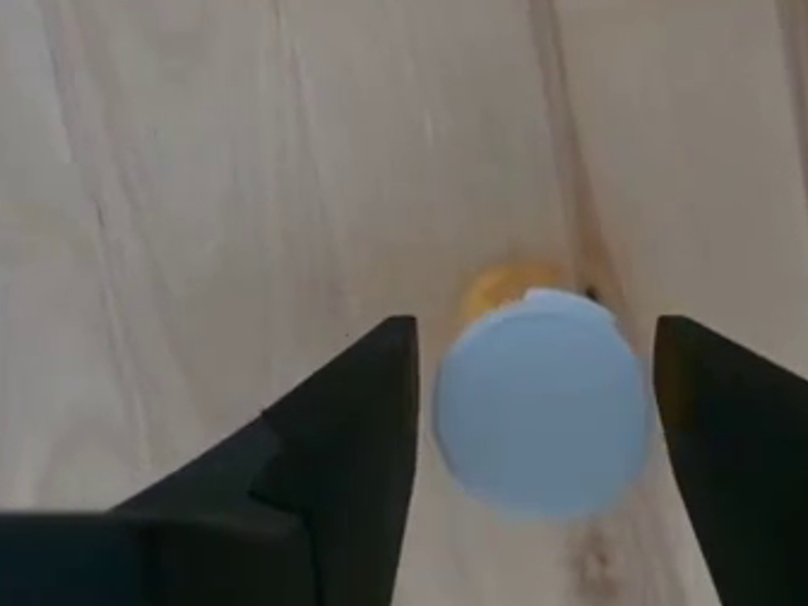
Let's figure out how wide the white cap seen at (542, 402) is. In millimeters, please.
26 mm.
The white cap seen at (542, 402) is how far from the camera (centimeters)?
9.3 cm.
